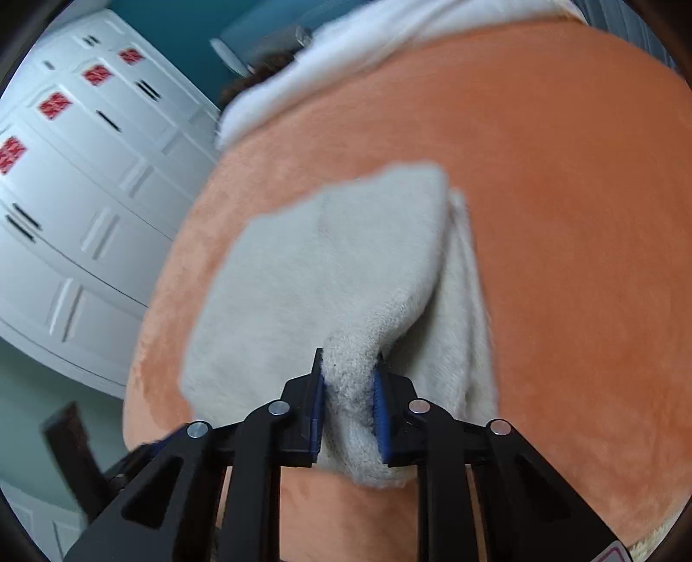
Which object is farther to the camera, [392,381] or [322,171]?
[322,171]

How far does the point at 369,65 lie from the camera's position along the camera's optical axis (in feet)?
2.045

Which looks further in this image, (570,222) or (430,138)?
(430,138)

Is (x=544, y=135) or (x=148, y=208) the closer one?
(x=544, y=135)

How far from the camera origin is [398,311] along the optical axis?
14.2 cm

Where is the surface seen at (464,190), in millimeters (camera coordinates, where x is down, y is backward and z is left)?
(-102, -243, -119)

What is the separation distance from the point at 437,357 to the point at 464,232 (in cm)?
11.2

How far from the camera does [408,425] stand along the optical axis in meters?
0.078

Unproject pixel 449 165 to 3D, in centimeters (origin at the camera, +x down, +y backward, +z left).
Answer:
(-14.4, -27.0, -11.7)

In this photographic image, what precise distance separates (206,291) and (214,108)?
206.8cm

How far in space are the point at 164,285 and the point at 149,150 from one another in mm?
1219

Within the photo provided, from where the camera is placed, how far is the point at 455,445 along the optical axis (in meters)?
0.063

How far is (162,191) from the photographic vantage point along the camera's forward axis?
1.200 metres

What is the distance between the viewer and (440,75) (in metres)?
0.407

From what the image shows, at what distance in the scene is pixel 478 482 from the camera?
0.060 meters

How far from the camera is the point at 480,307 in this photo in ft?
0.554

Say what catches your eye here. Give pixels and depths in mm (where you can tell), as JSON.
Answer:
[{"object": "garment", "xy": [328, 276]}, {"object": "bedspread", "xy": [562, 215], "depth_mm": 173}]

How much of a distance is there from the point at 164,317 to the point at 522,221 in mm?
618
